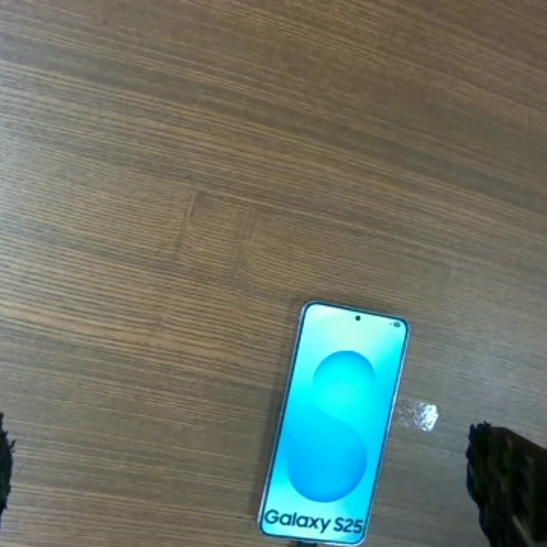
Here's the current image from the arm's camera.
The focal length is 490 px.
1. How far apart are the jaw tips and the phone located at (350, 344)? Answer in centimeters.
21.5cm.
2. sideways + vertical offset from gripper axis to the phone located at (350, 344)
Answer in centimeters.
6.2cm right, then 9.8cm down.
